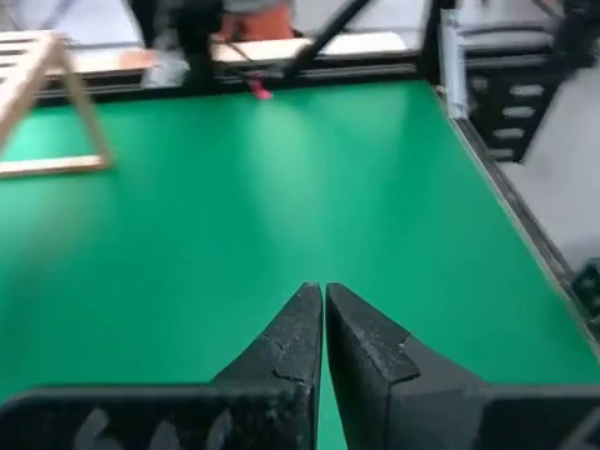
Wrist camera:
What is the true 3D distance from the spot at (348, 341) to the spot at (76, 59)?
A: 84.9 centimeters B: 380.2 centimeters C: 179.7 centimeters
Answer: A
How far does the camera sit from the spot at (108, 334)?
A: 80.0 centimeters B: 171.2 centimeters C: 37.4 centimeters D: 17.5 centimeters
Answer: C
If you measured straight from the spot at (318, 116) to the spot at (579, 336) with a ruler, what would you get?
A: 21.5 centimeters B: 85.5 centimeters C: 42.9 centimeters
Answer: C
